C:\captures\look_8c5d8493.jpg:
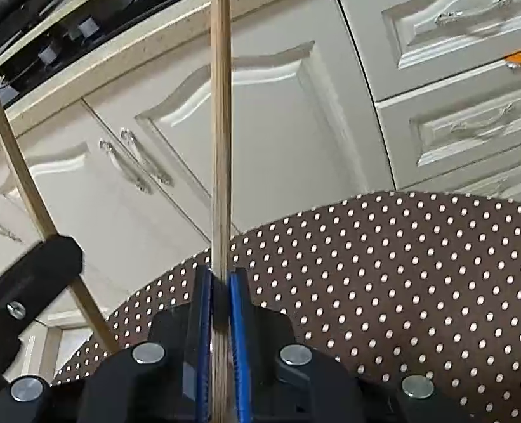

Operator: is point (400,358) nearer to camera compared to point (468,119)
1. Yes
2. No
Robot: 1.
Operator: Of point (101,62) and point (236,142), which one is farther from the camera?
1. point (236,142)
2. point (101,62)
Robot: 1.
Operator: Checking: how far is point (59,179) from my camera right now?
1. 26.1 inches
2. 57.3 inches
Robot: 1.
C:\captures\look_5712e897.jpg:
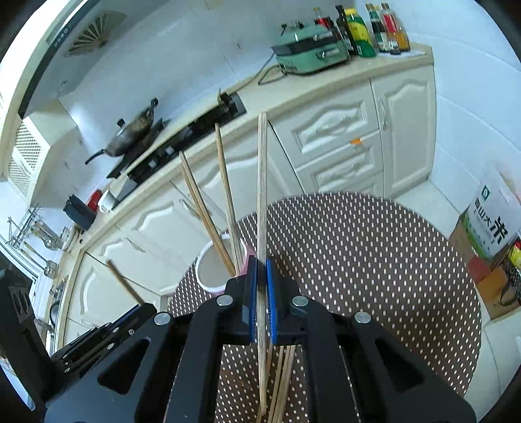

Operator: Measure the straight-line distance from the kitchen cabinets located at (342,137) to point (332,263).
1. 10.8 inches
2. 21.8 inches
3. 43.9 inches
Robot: 2.
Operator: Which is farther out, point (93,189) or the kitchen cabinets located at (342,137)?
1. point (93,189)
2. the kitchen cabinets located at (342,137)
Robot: 1.
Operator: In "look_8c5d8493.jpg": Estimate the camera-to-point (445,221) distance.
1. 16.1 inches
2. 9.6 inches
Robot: 2.
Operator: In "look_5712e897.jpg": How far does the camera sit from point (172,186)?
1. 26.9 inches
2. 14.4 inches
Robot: 1.
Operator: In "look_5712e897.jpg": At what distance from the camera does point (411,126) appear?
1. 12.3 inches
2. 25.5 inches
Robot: 2.
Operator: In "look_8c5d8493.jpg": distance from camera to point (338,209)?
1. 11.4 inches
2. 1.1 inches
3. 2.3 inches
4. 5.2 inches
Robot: 1.
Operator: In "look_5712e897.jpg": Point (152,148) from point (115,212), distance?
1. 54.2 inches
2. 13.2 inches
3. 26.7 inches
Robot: 2.
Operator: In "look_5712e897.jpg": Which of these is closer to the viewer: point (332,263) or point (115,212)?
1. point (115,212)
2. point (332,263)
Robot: 2.
